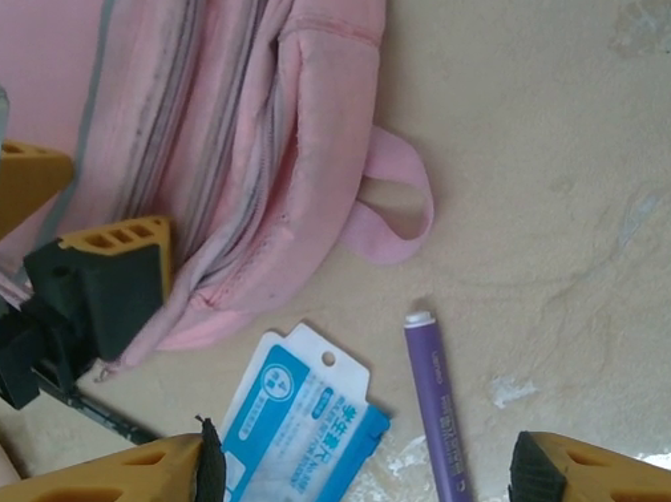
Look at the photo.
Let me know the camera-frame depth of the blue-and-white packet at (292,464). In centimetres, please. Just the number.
28.1
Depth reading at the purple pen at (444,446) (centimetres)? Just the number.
23.3
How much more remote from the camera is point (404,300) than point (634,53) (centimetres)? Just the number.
4.9
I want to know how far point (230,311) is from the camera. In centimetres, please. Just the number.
25.5
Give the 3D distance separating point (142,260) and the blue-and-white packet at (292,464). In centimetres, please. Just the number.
13.8
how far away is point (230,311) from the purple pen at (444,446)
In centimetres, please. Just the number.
11.9
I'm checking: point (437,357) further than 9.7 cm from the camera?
Yes
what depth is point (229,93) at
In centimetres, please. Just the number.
23.6
